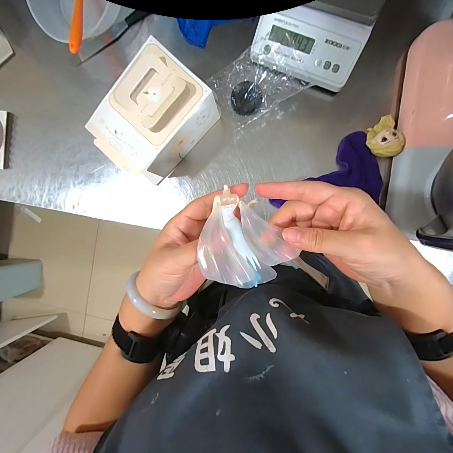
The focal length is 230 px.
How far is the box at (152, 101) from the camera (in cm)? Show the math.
Opposite edges: (190, 70), (109, 159)
True size ≈ 22.7 cm
Size in the image = √((190 − 109)² + (159 − 70)²) = 120 px
Distance = focal length × true size ÷ size in the image = 230 × 22.7 ÷ 120 = 43.5 cm
